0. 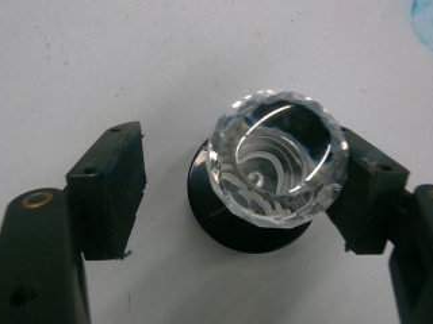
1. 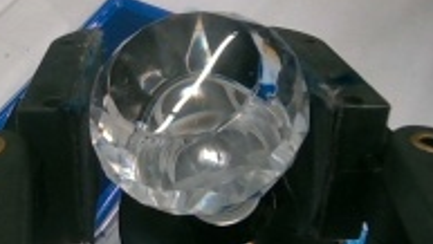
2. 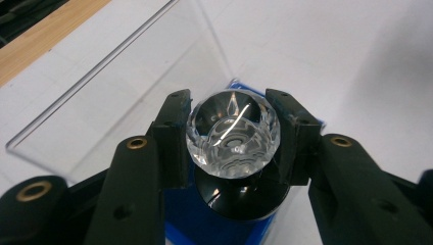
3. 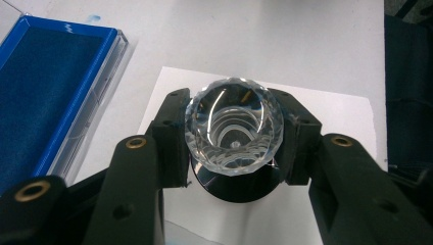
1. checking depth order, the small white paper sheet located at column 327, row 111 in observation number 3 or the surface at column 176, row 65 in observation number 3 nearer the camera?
The small white paper sheet located at column 327, row 111 in observation number 3.
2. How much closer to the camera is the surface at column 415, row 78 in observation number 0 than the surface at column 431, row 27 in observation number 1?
14.3cm.
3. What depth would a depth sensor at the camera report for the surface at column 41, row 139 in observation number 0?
14.1cm.
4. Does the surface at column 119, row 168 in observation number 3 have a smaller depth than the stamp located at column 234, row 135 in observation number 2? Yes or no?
Yes.
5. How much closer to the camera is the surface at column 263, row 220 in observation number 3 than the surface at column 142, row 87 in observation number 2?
10.5cm.
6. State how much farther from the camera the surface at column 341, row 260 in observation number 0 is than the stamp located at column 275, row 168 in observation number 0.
3.7cm.
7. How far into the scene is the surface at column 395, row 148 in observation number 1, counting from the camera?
8.1cm.
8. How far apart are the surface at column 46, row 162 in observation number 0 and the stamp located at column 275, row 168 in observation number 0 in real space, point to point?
10.9cm.
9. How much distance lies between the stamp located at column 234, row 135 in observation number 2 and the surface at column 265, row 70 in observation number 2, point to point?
14.8cm.
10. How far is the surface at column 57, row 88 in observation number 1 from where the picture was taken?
8.2cm.
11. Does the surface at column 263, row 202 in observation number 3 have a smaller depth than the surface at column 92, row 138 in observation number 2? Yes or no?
Yes.
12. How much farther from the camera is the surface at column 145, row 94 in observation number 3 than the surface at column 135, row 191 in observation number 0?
5.7cm.
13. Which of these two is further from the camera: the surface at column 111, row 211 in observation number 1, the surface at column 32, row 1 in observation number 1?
The surface at column 32, row 1 in observation number 1.
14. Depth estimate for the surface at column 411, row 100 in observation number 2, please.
19.3cm.
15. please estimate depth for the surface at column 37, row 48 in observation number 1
28.5cm.
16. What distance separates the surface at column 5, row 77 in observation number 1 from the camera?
27.6cm.
